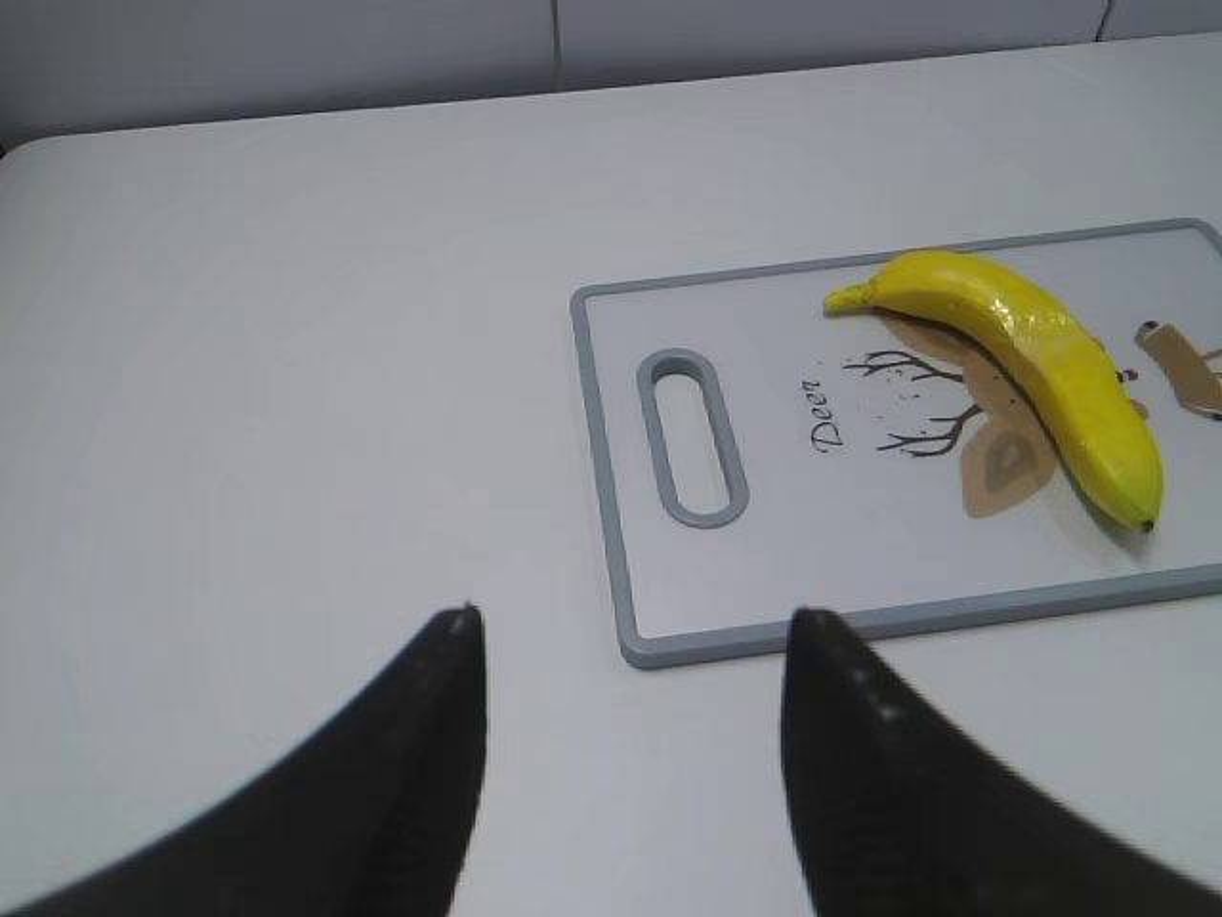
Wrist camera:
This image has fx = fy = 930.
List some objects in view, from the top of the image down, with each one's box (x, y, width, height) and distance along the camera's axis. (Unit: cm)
1. white cutting board: [573, 220, 649, 447]; 40.0 cm
2. yellow banana: [825, 250, 340, 281]; 41.4 cm

